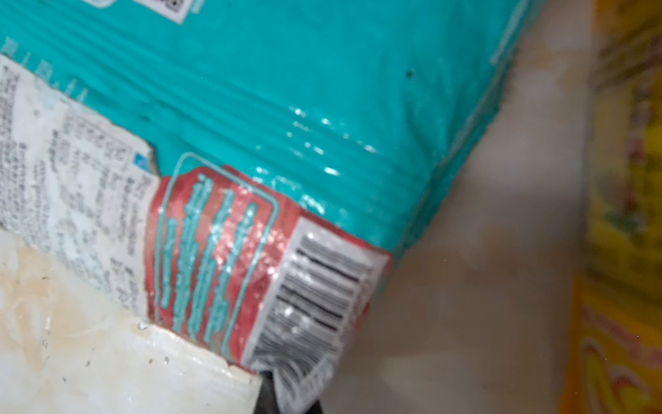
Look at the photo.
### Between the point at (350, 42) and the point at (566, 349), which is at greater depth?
the point at (566, 349)

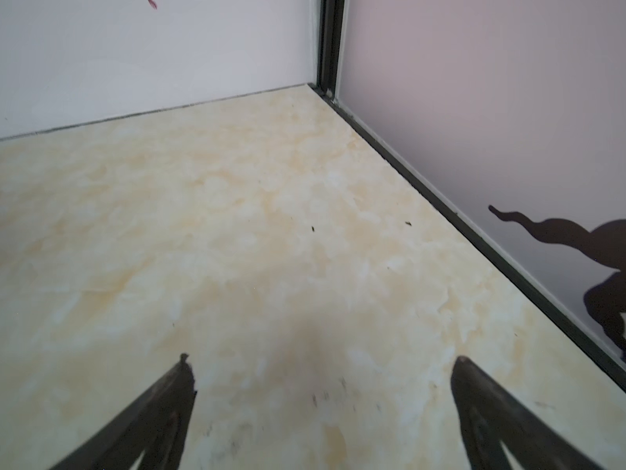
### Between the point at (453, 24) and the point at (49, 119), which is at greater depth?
the point at (49, 119)

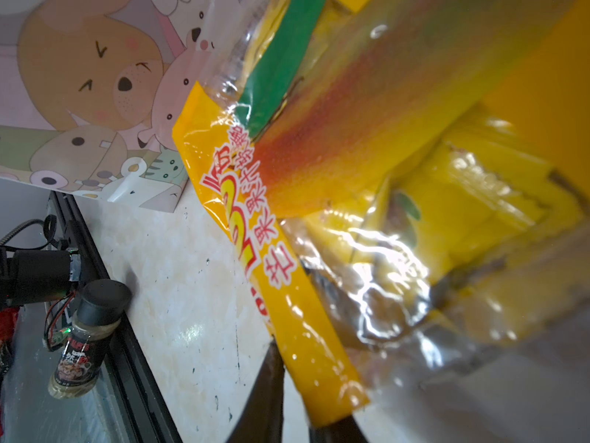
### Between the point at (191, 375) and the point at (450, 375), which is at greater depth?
the point at (191, 375)

